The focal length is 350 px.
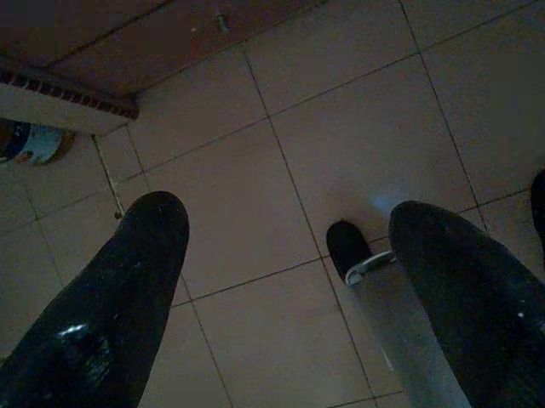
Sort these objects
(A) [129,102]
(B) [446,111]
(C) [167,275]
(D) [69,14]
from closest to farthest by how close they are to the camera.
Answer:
(C) [167,275], (D) [69,14], (B) [446,111], (A) [129,102]

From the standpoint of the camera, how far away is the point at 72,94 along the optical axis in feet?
1.782

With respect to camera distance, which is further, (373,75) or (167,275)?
(373,75)

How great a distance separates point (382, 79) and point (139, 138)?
0.486 meters

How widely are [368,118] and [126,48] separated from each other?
16.14 inches

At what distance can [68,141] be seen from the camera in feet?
2.383

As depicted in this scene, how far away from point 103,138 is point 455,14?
70.5cm

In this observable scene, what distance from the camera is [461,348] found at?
0.070 metres

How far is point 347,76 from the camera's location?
62.0 cm

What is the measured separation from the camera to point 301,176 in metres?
0.652

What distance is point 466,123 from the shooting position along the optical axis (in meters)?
0.592

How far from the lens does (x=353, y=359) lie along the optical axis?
2.154ft

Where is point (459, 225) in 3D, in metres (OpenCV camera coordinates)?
(0.043, 0.005, 0.080)

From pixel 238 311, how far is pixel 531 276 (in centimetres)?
68.1

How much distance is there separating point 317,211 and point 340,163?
0.098 meters

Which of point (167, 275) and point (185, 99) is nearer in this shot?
point (167, 275)

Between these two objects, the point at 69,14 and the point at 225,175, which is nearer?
the point at 69,14

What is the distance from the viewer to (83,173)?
0.743 metres

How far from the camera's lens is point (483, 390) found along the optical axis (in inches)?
2.57

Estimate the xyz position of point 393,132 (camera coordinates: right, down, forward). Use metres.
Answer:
(0.211, -0.126, 0.614)

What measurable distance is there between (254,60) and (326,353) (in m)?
0.574

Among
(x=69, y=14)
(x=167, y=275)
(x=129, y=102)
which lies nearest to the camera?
(x=167, y=275)

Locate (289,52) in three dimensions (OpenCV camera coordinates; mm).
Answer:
(26, -277, 634)
